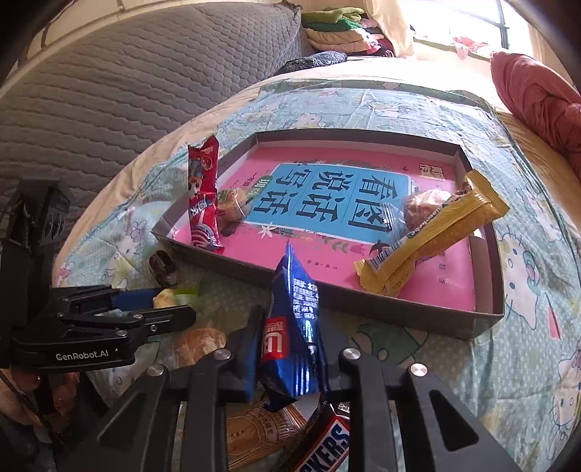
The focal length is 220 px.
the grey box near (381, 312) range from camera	12.3 cm
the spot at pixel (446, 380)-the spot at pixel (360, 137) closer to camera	The spot at pixel (446, 380)
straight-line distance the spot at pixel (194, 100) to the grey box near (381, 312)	86.4 cm
